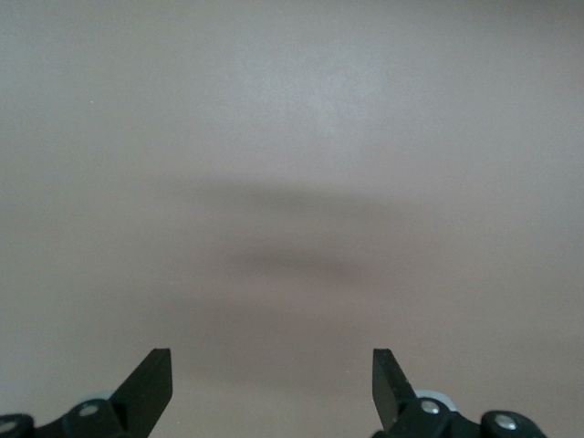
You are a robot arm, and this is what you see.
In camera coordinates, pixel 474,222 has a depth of 50.4 centimetres.
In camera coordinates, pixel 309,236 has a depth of 52.0 centimetres.
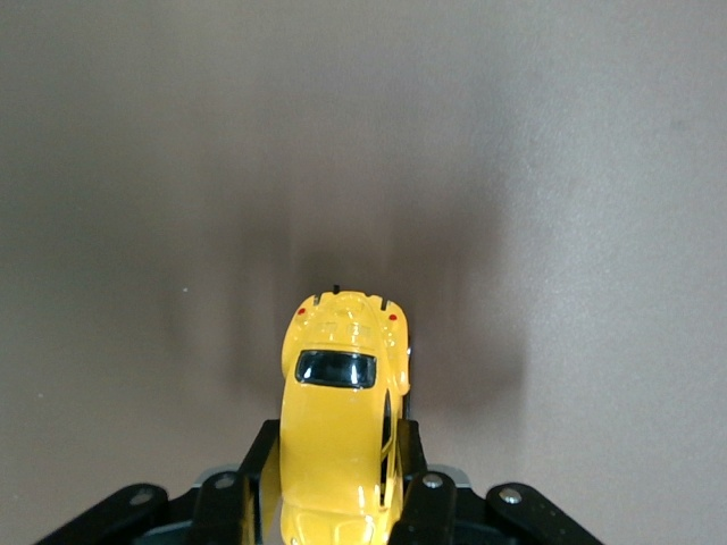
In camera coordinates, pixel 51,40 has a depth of 17.2 centimetres.
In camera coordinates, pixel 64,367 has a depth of 19.6 centimetres.
